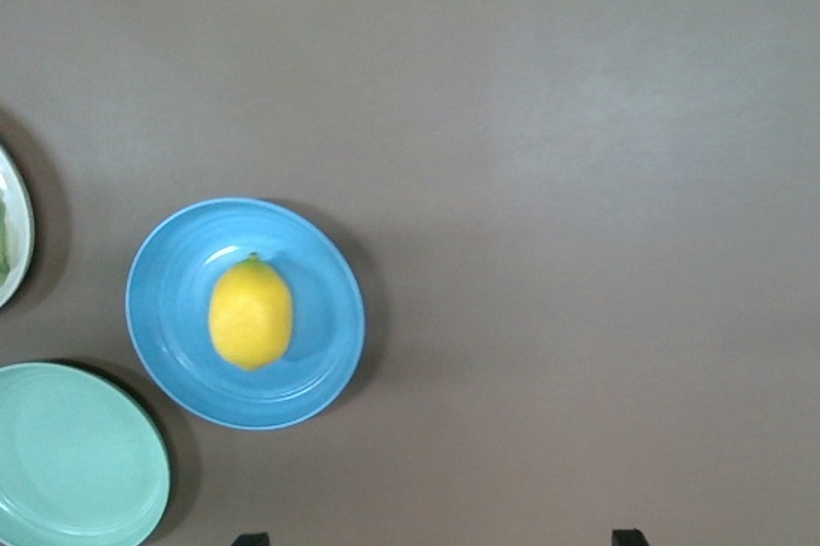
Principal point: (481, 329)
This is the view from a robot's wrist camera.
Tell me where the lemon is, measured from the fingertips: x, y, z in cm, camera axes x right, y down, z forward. -16.7, -7.1, 27.6
